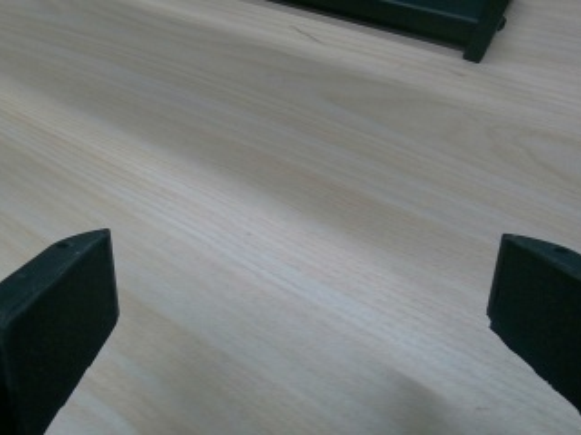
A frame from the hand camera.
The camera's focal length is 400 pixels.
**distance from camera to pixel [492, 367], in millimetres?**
About 119 millimetres.

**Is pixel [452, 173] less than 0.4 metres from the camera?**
yes

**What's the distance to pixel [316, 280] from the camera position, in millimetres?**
Somewhere near 134 millimetres.

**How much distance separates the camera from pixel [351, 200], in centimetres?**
Close to 15.8 centimetres.

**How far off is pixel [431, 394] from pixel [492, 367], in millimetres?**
~21 millimetres

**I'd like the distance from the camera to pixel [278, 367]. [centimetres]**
I'd estimate 11.5 centimetres.

